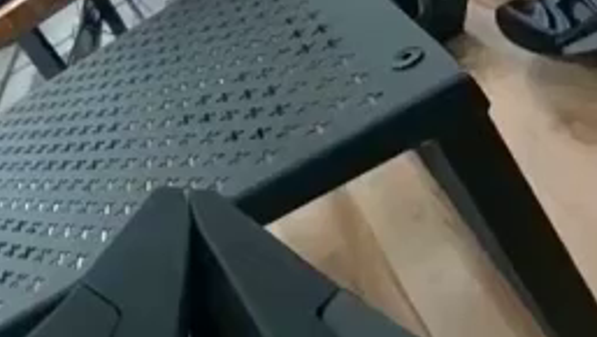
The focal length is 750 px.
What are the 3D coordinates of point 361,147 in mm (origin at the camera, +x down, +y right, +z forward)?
(-6, 15, 205)

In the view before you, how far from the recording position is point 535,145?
40.0cm

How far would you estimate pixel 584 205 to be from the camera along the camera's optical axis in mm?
354

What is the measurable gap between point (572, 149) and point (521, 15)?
91 mm

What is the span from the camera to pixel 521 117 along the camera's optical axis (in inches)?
16.59

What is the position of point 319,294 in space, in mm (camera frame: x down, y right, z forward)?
(12, 2, 77)

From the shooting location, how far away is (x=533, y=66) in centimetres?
45.1

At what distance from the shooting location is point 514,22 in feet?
1.428

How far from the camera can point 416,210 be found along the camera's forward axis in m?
0.402

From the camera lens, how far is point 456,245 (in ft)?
1.209

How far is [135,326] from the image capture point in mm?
65

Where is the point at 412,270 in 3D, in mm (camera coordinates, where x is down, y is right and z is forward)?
(46, 49, 370)

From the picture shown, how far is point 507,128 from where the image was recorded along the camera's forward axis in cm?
41.9
